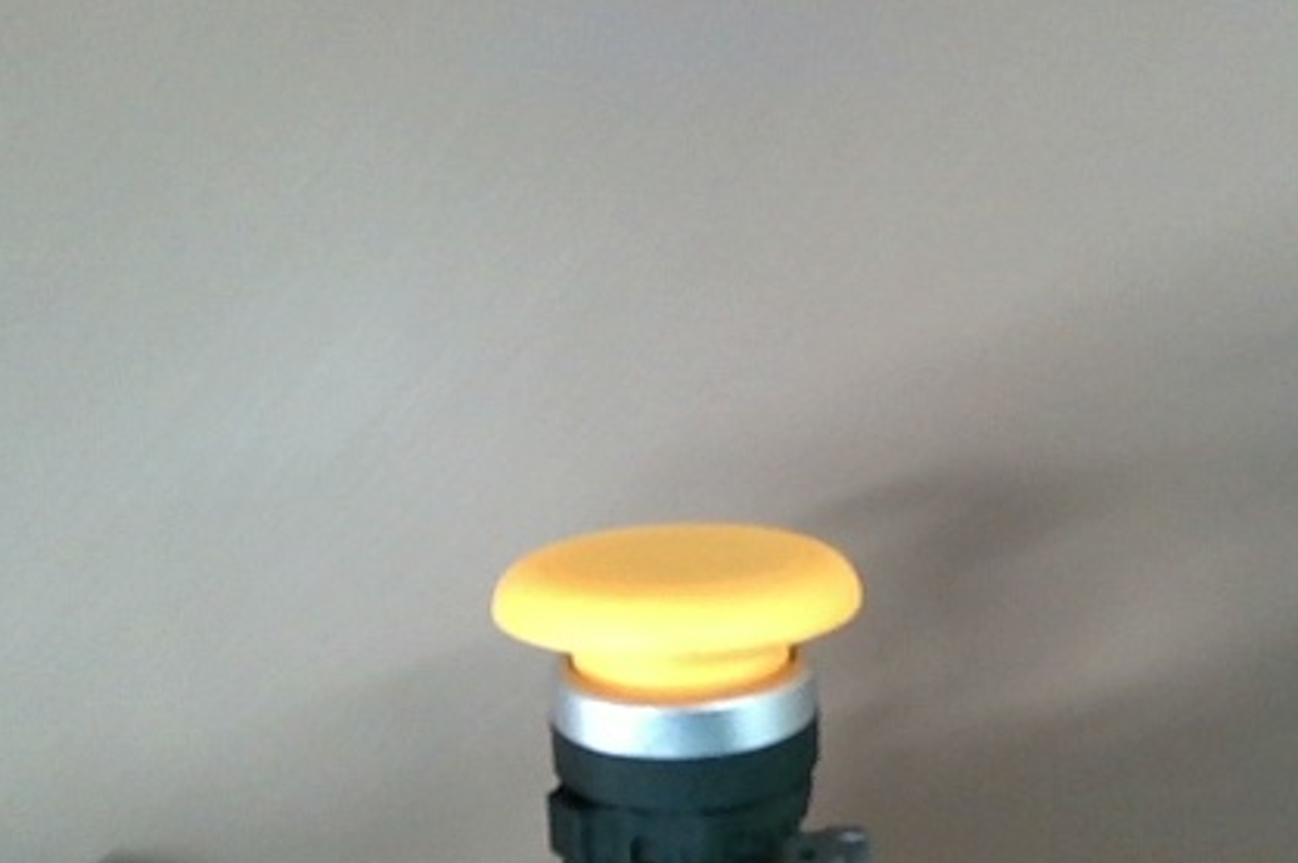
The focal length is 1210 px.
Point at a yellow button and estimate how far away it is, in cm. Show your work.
Location: (659, 609)
Edge pixels: (495, 613), (855, 613)
Span in the image = 855 - 495 = 360 px
Physical span: about 3.8 cm
Distance = focal length * physical span / span in the image = 1210 * 3.8 / 360 = 12.8 cm
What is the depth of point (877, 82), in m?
0.199
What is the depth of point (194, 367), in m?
0.211
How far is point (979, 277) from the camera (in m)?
0.203
